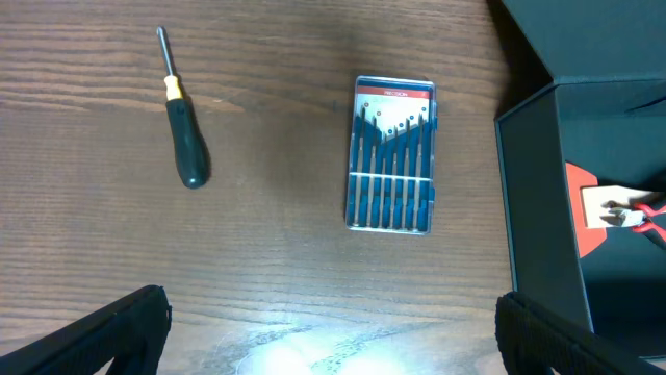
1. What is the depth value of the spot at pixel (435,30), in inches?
12.3 in.
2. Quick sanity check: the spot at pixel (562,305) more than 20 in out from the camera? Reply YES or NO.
NO
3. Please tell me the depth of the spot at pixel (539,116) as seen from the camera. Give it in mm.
It's about 241 mm away.
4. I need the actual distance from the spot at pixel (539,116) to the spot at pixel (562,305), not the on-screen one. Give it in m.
My estimate is 0.132 m.
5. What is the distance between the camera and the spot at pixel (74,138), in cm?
The camera is 28.9 cm from the spot at pixel (74,138).
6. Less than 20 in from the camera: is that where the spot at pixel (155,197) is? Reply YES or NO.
YES
